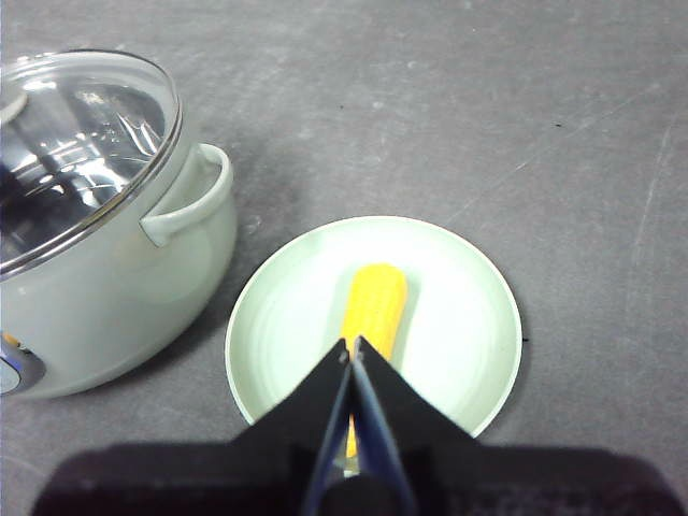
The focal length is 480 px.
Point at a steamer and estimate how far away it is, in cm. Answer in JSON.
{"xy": [119, 290], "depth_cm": 29.0}
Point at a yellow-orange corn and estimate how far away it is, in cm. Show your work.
Position in the image: (377, 303)
Endpoints: (347, 304), (400, 316)
Span in pixels = √((400 − 347)² + (316 − 304)²) = 54 px
Physical span ≈ 3.7 cm
Depth = focal length × physical span / span in pixels = 480 × 3.7 / 54 = 32.9 cm
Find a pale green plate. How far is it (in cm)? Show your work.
Position in the image: (462, 321)
Endpoints: (231, 315), (521, 330)
Span in pixels = √((521 − 231)² + (330 − 315)²) = 290 px
Physical span ≈ 20.0 cm
Depth = focal length × physical span / span in pixels = 480 × 20.0 / 290 = 33.1 cm
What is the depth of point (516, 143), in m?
0.468
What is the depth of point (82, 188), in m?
0.432
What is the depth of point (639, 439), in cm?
29.2
